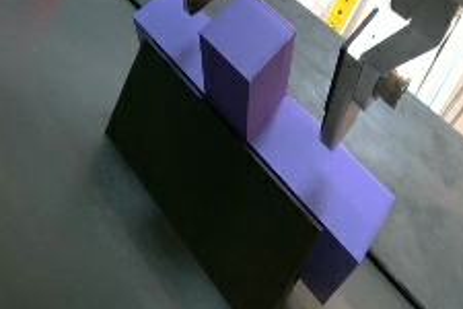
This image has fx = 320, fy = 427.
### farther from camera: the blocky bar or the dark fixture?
The dark fixture.

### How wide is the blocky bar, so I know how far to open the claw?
4.7 cm.

